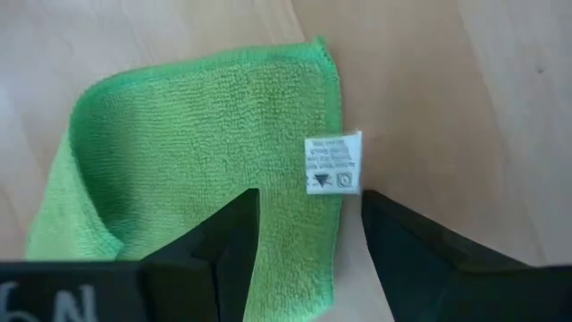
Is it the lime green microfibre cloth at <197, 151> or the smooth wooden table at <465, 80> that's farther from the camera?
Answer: the lime green microfibre cloth
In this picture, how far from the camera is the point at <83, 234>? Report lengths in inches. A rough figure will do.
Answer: around 5 in
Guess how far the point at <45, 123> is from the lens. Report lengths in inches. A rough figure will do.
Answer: around 7 in
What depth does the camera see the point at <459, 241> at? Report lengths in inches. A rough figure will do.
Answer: around 3 in
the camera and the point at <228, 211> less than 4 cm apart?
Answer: no
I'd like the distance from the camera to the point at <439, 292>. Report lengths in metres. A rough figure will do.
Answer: around 0.06 m
